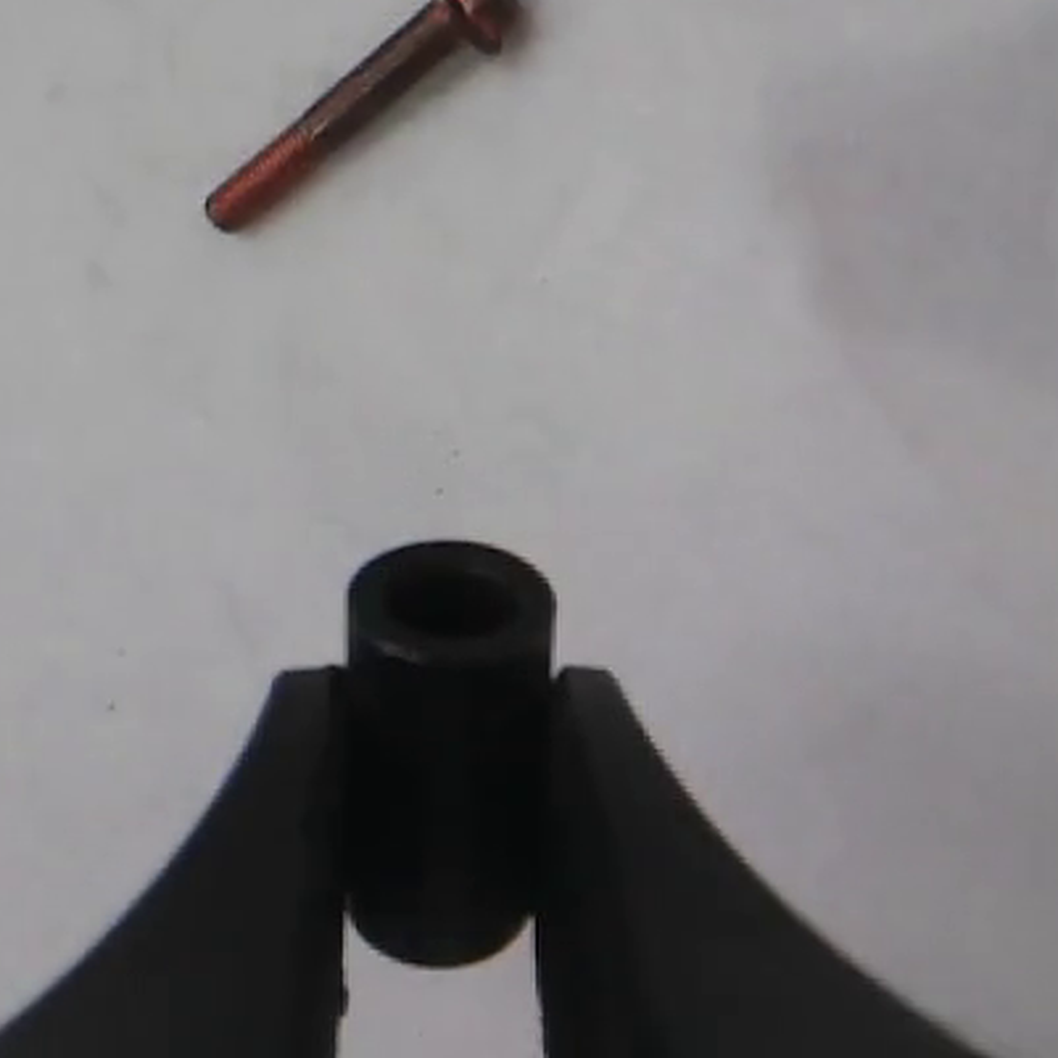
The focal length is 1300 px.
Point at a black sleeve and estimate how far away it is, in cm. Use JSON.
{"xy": [444, 795], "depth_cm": 10.4}
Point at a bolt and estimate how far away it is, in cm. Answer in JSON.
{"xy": [362, 91], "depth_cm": 22.7}
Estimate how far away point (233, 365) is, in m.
0.251
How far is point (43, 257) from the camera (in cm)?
26.1
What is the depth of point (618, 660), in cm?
23.3
